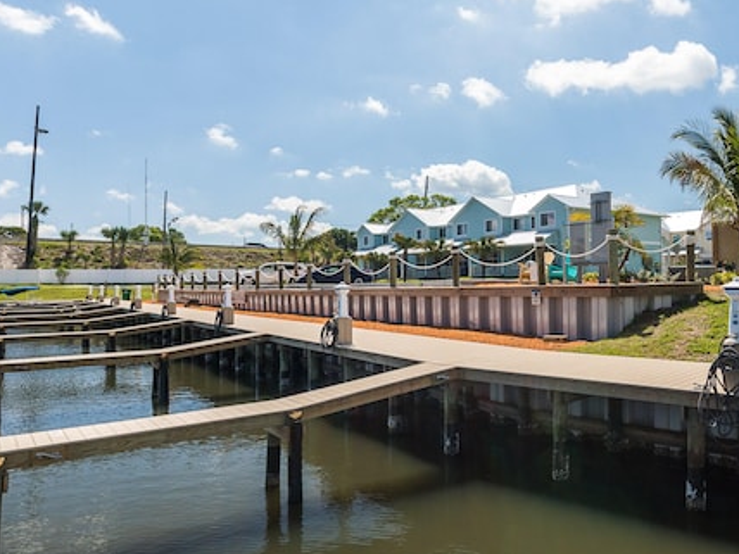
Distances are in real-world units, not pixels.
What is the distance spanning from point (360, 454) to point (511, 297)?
16.6 feet

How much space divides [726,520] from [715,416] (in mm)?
1135

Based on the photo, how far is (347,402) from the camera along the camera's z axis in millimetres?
8426

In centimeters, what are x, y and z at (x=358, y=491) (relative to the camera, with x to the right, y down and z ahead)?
(-15, 287, 873)

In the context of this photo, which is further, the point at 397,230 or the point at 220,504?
the point at 397,230

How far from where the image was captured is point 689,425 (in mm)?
7144

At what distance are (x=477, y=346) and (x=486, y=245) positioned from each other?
28.7 meters

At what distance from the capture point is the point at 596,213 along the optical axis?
15094 mm

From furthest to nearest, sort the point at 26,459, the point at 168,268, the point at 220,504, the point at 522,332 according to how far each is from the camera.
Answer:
the point at 168,268
the point at 522,332
the point at 220,504
the point at 26,459

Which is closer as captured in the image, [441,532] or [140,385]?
[441,532]

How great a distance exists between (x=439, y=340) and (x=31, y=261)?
63.3 meters

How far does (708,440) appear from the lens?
8.42m

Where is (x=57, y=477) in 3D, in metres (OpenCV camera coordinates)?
(-4.54, 2.92, 9.49)

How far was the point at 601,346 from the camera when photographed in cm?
1141

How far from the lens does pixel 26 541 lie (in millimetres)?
7156

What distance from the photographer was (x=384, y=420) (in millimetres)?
12250

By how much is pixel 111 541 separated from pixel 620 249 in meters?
10.0

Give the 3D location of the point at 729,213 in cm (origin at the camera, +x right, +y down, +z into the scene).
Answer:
(833, -148, 1509)

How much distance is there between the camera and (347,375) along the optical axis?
43.8ft

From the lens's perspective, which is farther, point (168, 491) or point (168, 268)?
point (168, 268)

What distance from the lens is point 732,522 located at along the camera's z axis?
22.8 ft

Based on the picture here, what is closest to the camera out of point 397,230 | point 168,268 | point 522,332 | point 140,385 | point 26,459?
point 26,459

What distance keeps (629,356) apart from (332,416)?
5863 mm
